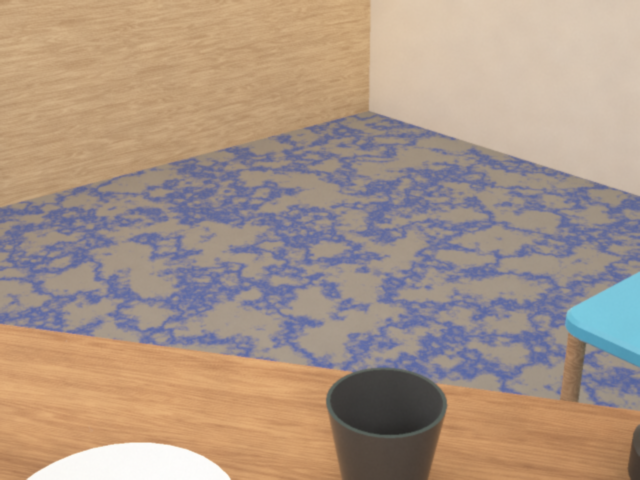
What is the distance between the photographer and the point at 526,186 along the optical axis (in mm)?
3098

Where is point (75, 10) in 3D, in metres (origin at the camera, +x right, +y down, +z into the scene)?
(-0.794, -0.746, 2.920)

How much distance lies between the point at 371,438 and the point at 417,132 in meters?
3.126

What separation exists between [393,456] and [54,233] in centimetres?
233.6

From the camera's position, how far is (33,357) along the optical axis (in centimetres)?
83.9

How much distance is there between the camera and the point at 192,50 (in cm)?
325.5

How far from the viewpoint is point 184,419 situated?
0.749 m

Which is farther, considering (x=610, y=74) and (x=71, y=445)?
(x=610, y=74)

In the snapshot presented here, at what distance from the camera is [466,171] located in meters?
3.237

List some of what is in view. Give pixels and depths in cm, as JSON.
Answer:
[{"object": "cup", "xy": [385, 414], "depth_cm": 68.2}]

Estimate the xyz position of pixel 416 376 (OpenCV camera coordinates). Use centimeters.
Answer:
(7.1, 10.1, 66.5)

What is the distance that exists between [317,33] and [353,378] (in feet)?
10.121

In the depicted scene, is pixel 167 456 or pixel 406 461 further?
pixel 167 456

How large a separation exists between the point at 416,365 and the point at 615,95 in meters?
1.403

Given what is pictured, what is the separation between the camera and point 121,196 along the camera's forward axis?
304.4 centimetres

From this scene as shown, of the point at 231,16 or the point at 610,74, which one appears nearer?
the point at 610,74

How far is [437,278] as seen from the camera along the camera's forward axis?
247.4cm

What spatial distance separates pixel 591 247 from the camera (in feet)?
8.686
